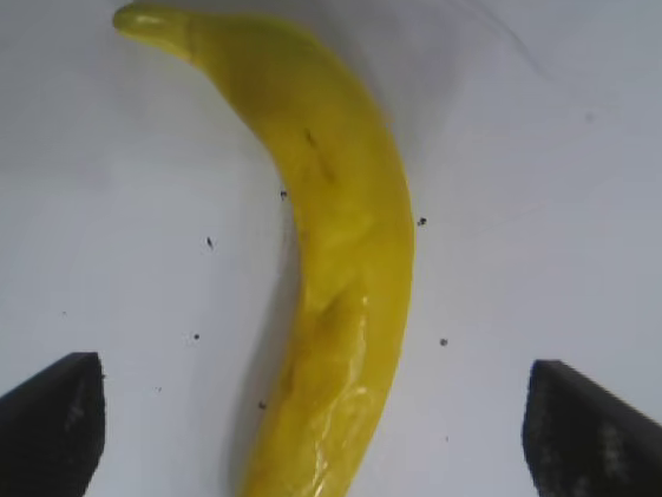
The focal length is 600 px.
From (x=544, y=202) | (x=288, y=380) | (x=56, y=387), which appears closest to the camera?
(x=56, y=387)

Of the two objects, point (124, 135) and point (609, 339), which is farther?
point (609, 339)

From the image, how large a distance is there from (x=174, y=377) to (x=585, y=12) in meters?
0.193

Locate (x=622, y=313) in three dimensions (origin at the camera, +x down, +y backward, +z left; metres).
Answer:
(0.025, -0.234, -0.110)

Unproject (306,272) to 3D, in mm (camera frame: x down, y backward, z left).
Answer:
(7, -178, 7)

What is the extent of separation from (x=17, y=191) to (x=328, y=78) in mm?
111

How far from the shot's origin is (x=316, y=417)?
0.181 m

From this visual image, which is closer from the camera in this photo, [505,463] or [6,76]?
[6,76]

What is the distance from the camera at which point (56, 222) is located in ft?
0.666

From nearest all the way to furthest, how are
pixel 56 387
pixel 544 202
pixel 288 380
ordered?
pixel 56 387, pixel 288 380, pixel 544 202

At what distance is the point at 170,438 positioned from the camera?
222 mm

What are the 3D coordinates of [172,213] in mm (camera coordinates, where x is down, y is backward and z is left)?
(-12, -206, 54)

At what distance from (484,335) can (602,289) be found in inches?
1.88

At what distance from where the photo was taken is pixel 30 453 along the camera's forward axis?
92 millimetres

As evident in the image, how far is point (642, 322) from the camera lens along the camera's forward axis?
0.236 metres

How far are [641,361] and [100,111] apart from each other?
0.218 meters

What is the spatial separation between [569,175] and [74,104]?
0.568 ft

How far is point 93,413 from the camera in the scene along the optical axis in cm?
11.4

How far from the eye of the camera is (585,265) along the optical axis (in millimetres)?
229

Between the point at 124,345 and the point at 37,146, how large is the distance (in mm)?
73

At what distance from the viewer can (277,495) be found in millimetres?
187

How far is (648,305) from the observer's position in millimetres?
235
